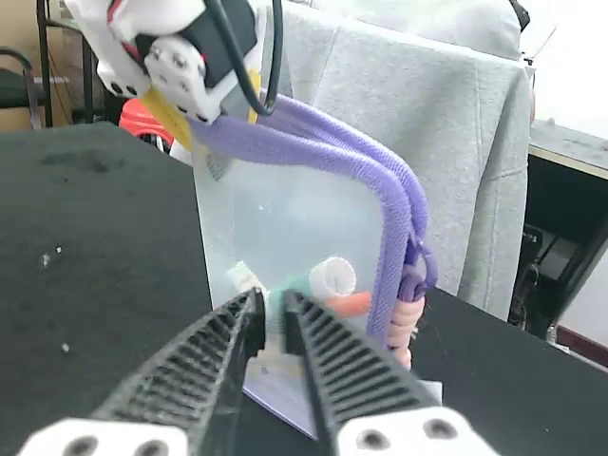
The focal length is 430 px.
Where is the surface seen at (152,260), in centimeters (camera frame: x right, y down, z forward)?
(-13.6, 3.6, 40.2)

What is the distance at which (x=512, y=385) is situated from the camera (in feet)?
1.153

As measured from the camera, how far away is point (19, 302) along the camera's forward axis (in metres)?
0.330

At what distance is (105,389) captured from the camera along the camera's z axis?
0.923 ft

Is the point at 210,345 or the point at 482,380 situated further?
the point at 482,380

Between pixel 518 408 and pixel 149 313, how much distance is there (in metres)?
0.296

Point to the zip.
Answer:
(332,153)

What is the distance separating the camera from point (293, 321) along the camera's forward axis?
0.402 ft

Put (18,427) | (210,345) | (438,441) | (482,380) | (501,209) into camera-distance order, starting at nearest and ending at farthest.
(438,441) < (210,345) < (18,427) < (482,380) < (501,209)

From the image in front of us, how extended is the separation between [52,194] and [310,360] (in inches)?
17.98

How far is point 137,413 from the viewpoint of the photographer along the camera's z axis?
3.24 inches

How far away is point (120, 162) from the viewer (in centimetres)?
55.7

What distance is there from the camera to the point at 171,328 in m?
0.336

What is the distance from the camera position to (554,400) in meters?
0.344

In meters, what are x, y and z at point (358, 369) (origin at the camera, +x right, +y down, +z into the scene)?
(0.013, 0.033, 0.096)

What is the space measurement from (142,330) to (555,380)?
1.117 feet

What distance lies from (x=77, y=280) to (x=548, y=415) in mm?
390

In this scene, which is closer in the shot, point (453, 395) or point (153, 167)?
point (453, 395)
